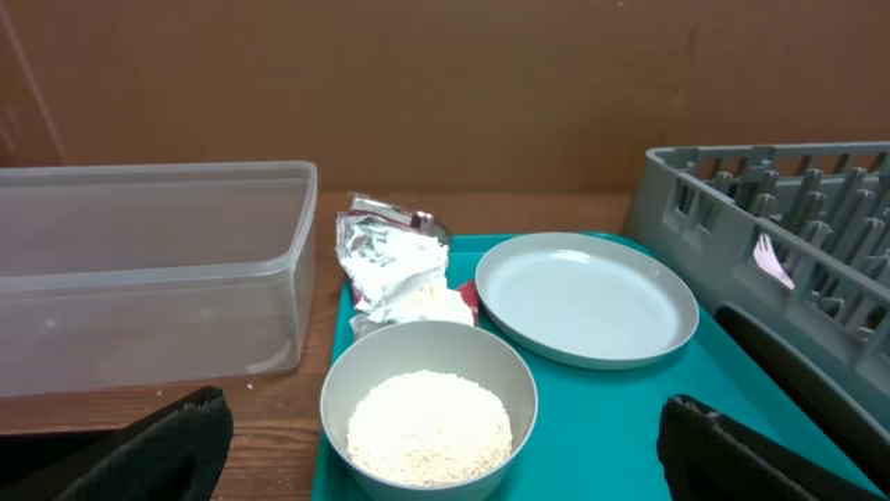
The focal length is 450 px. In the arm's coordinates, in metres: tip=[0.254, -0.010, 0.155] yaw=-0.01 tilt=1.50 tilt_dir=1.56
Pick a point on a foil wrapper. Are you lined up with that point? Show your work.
Foil wrapper: at (394, 238)
Where the gripper would land if it went straight down: below the picture
Gap right in the picture ≈ -0.043 m
Gap up in the picture ≈ 0.278 m
Picture right, in the arm's axes = (cos(yaw), sin(yaw)) = (cos(-0.01), sin(-0.01)) = (1.000, -0.010)
Picture up, in the arm's axes = (-sin(yaw), cos(yaw)) = (0.010, 1.000)
Move = gap right × picture right + gap up × picture up = -0.043 × (1.000, -0.010) + 0.278 × (0.010, 1.000) = (-0.040, 0.278) m
Target = tip + move = (0.254, -0.010) + (-0.040, 0.278) = (0.214, 0.268) m
Length of the move = √((-0.040)² + 0.278²) = 0.281 m
Lined up (within 0.02 m)? 0.281 ≥ 0.02, so no
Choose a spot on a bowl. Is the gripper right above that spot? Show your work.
Bowl: at (440, 347)
Where the gripper would land if it went straight down: below the picture
Gap right in the picture ≈ 0.000 m
Gap up in the picture ≈ 0.165 m
Picture right, in the arm's axes = (cos(yaw), sin(yaw)) = (cos(-0.01), sin(-0.01)) = (1.000, -0.010)
Picture up, in the arm's axes = (-sin(yaw), cos(yaw)) = (0.010, 1.000)
Move = gap right × picture right + gap up × picture up = 0.000 × (1.000, -0.010) + 0.165 × (0.010, 1.000) = (0.002, 0.165) m
Target = tip + move = (0.254, -0.010) + (0.002, 0.165) = (0.256, 0.155) m
Length of the move = √(0.002² + 0.165²) = 0.165 m
Lined up (within 0.02 m)? 0.165 ≥ 0.02, so no
